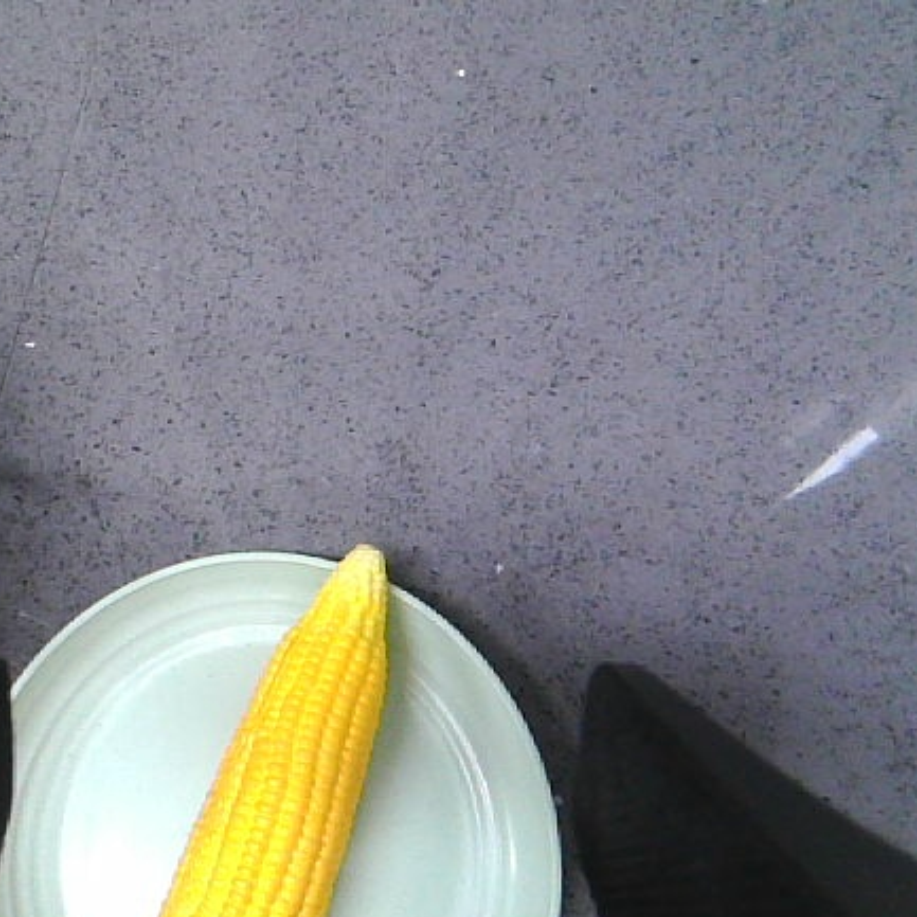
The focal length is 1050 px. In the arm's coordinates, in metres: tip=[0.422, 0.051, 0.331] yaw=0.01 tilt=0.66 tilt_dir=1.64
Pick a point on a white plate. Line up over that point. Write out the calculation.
White plate: pixel (128, 708)
Going straight down, the gripper lands at: (315, 765)
Gap right in the image: about -0.068 m
Gap up in the image: about 0.020 m
Image right, in the arm's axes = (cos(yaw), sin(yaw)) = (cos(0.01), sin(0.01)) = (1.000, 0.010)
Image up, in the arm's axes = (-sin(yaw), cos(yaw)) = (-0.010, 1.000)
Move = gap right * image right + gap up * image up = -0.068 * (1.000, 0.010) + 0.020 * (-0.010, 1.000) = (-0.068, 0.019) m
Target = tip + move = (0.422, 0.051) + (-0.068, 0.019) = (0.354, 0.070) m
Length of the move = sqrt((-0.068)^2 + 0.019^2) = 0.071 m
Lined up before the move (within 0.02 m)? 0.071 >= 0.02, so no
